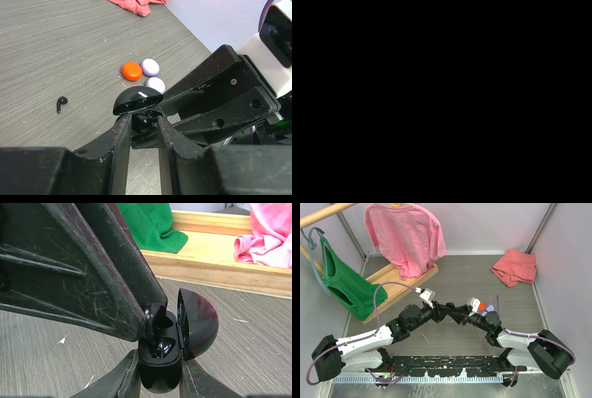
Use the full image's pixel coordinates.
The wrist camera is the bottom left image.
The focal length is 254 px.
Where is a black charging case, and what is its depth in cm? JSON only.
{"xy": [160, 365], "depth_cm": 11.1}
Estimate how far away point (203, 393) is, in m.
0.084
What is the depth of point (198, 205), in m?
0.796
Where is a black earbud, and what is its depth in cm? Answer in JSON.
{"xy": [166, 344], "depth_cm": 12.1}
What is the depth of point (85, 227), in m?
0.106
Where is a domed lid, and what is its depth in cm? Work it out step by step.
Position in the image: (197, 324)
Edge pixels: (180, 324), (218, 318)
Span in pixels = sqrt((218 - 180)^2 + (324 - 318)^2) = 38 px
Actual span: about 1.8 cm
Depth = focal length * actual span / span in pixels = 254 * 1.8 / 38 = 12.0 cm
